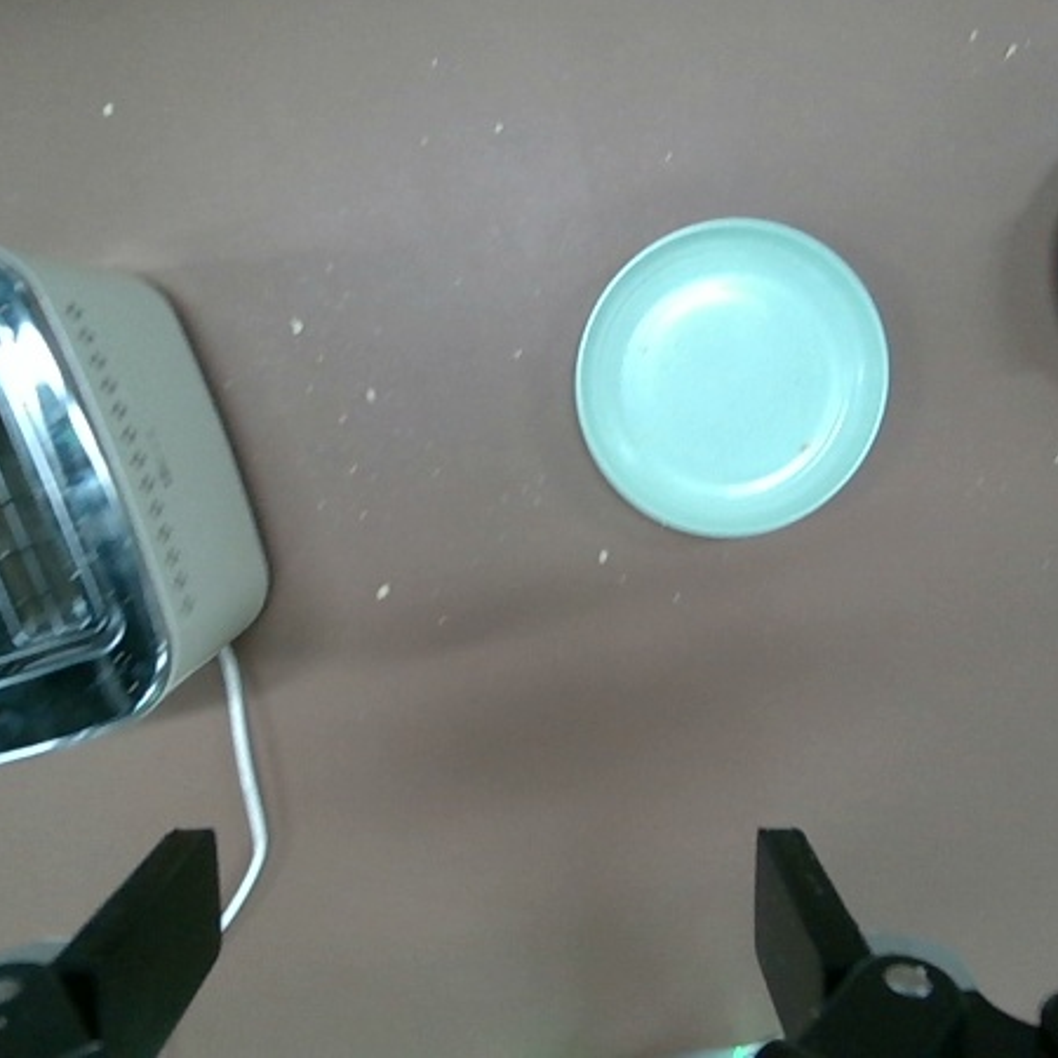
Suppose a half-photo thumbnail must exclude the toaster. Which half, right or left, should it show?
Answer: Right.
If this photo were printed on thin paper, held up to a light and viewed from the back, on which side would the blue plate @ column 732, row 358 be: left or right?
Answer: Left.
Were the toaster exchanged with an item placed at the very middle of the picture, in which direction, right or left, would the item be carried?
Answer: Left.
